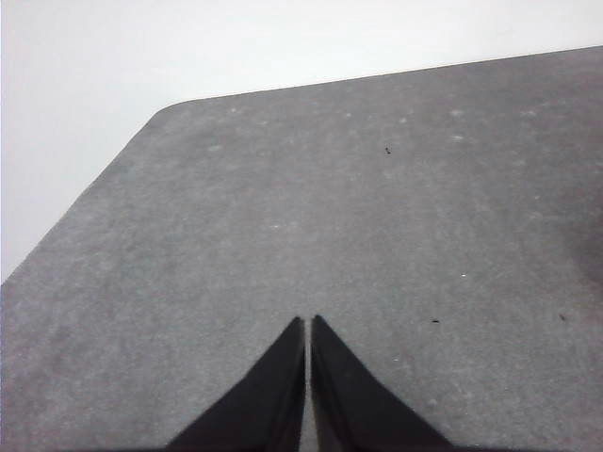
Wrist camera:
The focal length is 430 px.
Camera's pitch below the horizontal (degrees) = 34°
